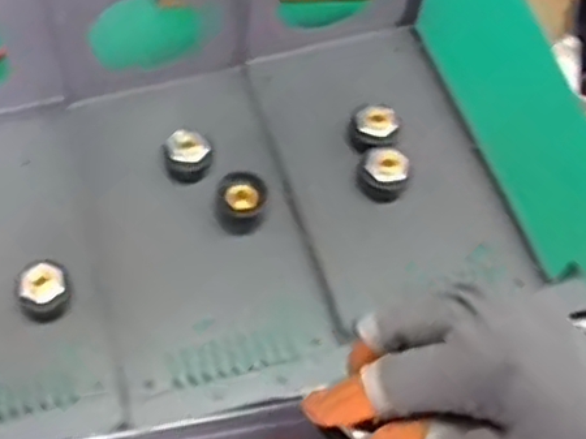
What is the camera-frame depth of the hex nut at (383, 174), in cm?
63.6
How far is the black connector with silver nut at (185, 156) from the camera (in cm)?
65.0
